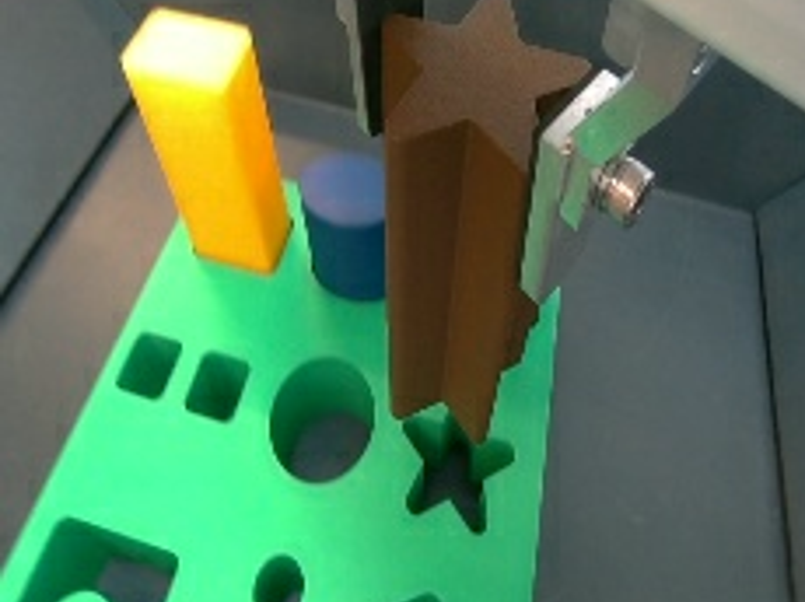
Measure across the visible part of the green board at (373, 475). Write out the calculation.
Actual size: about 22.8 cm
Edges: (69, 448), (540, 490)
Size in the image = sqrt((540 - 69)^2 + (490 - 448)^2) = 473 px
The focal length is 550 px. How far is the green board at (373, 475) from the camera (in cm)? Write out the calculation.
Depth = focal length * actual size / size in the image = 550 * 22.8 / 473 = 26.5 cm
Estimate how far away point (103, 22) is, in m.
0.44
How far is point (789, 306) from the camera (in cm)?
35.4
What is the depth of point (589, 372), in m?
0.35
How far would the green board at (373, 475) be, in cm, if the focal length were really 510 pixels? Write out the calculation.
Depth = focal length * actual size / size in the image = 510 * 22.8 / 473 = 24.6 cm
